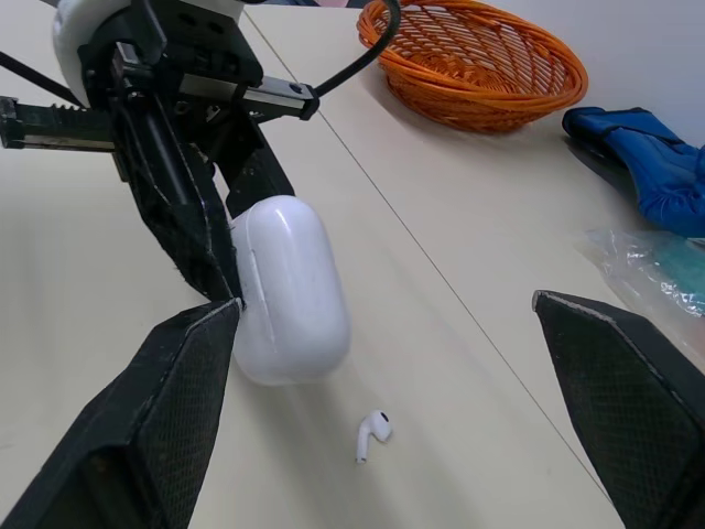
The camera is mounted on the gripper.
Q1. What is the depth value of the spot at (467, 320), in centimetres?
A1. Approximately 32.9 centimetres.

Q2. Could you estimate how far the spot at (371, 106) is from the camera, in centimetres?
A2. The camera is 50.8 centimetres from the spot at (371, 106).

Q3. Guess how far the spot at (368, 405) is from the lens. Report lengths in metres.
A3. Close to 0.264 metres.

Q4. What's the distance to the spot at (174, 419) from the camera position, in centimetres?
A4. The depth is 6.6 centimetres.

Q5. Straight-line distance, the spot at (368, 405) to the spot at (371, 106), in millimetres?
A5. approx 368 millimetres

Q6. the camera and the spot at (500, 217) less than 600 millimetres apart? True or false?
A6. true

